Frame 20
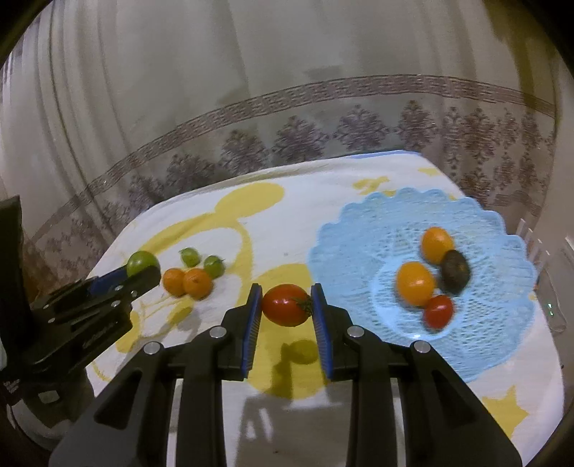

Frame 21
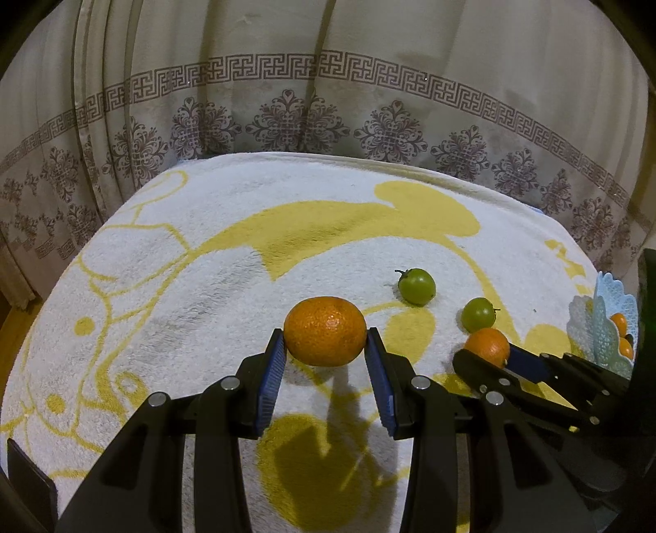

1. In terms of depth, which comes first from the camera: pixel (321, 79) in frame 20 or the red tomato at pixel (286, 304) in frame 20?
the red tomato at pixel (286, 304) in frame 20
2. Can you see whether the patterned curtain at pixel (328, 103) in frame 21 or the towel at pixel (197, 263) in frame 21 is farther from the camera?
the patterned curtain
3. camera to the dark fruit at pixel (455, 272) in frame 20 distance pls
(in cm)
15.7 cm
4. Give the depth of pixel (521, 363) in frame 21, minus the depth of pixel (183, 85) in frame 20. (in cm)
-27.7 cm
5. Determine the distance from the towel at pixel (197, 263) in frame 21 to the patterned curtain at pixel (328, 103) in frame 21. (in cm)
33.2 cm
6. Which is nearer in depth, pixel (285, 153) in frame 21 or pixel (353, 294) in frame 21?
pixel (353, 294) in frame 21
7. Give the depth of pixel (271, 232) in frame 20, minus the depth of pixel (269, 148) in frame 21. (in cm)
-9.7 cm
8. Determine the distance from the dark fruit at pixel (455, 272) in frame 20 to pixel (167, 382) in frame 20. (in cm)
22.3 cm
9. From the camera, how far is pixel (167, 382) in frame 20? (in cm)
5.7 cm
